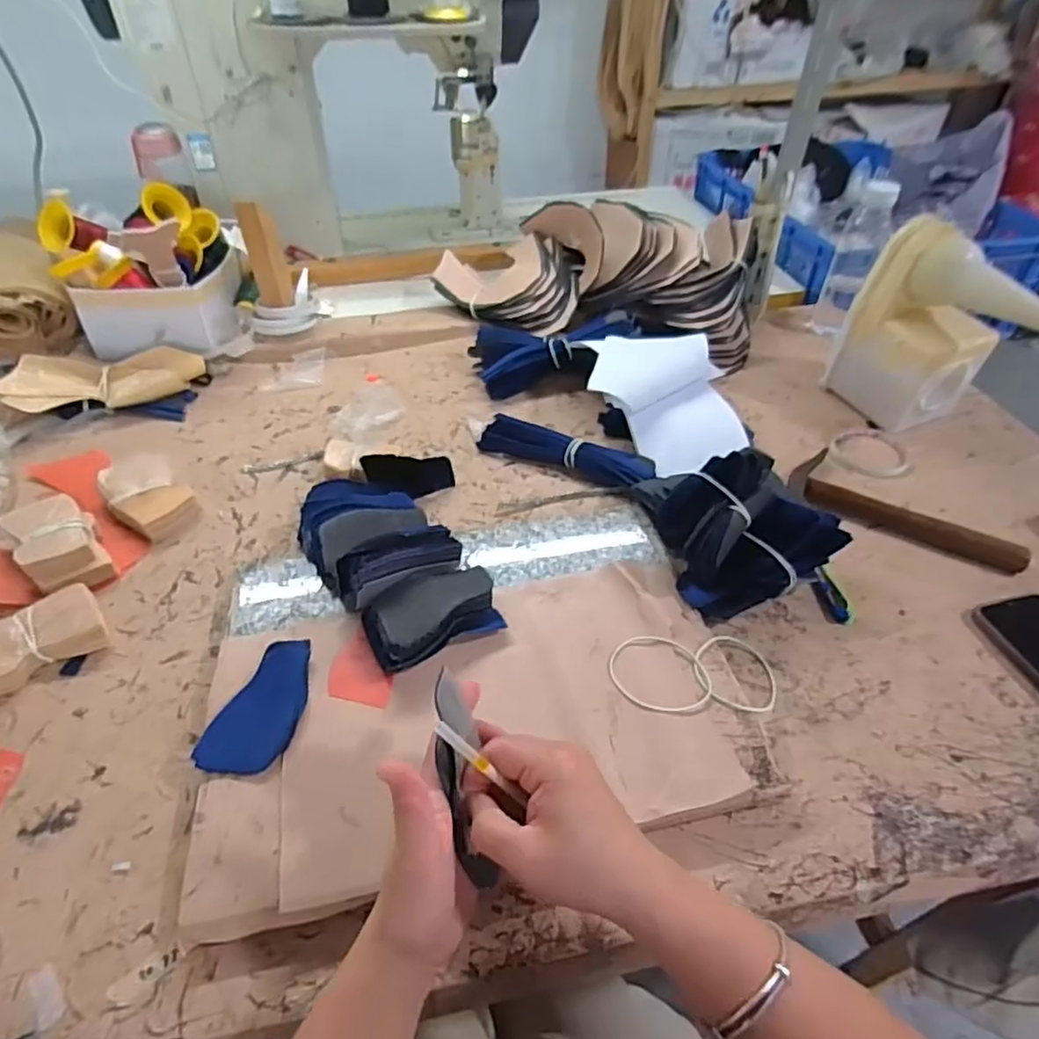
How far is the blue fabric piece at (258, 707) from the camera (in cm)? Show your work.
Opposite edges: (309, 641), (208, 773)
Actual span ≈ 12.5 cm
Apparent span = √((309 - 208)² + (773 - 641)²) = 166 px
Focal length ≈ 630 px
Depth = focal length · actual span / apparent span = 630 · 12.5 / 166 = 47.4 cm
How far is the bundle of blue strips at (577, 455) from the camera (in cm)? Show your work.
Opposite edges: (482, 430), (651, 479)
Actual span ≈ 19.9 cm
Apparent span = √((651 - 482)² + (479 - 430)²) = 176 px
Depth = focal length · actual span / apparent span = 630 · 19.9 / 176 = 71.2 cm
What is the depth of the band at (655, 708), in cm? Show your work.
Opposite edges: (608, 676), (709, 677)
Actual span ≈ 8.0 cm
Apparent span = √((709 - 608)² + (677 - 676)²) = 101 px
Depth = focal length · actual span / apparent span = 630 · 8.0 / 101 = 49.9 cm
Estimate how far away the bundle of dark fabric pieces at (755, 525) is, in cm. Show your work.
Opposite edges: (658, 535), (852, 535)
Actual span ≈ 17.6 cm
Apparent span = 852 - 658 = 194 px
Depth = focal length · actual span / apparent span = 630 · 17.6 / 194 = 57.2 cm
